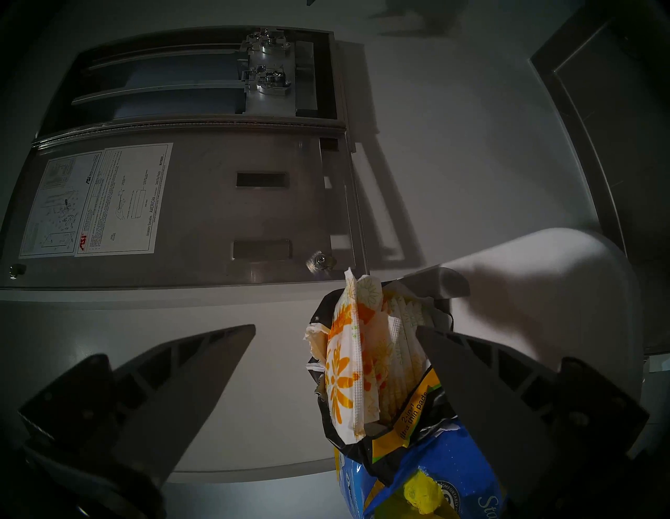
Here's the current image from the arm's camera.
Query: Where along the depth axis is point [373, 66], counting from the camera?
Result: 59.0 cm, roughly.
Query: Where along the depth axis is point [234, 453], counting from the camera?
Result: 58.7 cm, roughly.
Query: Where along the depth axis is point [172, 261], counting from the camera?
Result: 34.2 cm, roughly.
